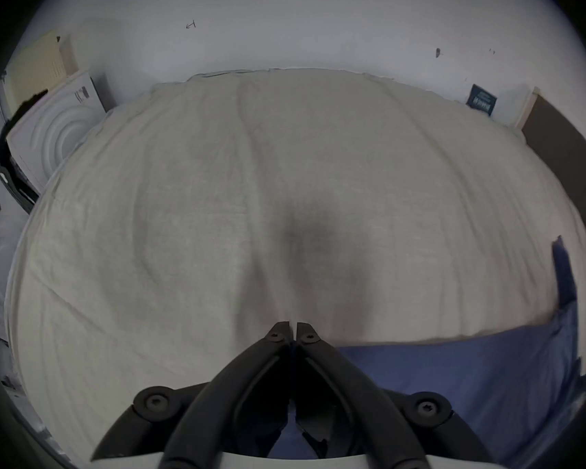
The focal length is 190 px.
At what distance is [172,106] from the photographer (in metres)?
0.34

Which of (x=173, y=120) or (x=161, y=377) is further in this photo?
(x=173, y=120)

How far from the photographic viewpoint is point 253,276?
133 millimetres

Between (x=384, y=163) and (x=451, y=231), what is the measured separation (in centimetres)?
10.4

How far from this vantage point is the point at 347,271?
0.13 m

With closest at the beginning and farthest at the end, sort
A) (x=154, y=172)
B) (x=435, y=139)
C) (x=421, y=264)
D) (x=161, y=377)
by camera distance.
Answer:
1. (x=161, y=377)
2. (x=421, y=264)
3. (x=154, y=172)
4. (x=435, y=139)

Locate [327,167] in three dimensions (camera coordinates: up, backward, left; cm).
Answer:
(6.8, -18.9, -3.5)

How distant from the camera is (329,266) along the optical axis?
0.445ft

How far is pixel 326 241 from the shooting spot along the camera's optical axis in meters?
0.15

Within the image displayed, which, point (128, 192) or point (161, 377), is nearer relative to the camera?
point (161, 377)

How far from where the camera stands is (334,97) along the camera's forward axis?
305 millimetres

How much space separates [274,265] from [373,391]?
103 mm

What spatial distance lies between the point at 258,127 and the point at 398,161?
185 mm

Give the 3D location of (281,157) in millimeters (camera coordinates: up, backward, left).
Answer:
(82, -197, 13)

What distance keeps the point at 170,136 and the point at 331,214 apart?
28.1 centimetres

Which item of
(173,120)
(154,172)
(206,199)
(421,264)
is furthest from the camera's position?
(173,120)

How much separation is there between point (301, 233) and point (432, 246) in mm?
116

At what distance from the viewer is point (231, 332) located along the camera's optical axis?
0.373 ft

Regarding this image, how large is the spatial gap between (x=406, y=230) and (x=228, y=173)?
178 mm

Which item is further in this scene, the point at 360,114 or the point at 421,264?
the point at 360,114

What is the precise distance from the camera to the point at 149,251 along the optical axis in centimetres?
14.4

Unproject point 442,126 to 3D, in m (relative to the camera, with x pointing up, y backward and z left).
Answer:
(0.221, -0.277, -0.299)

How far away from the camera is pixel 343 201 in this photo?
0.17 m
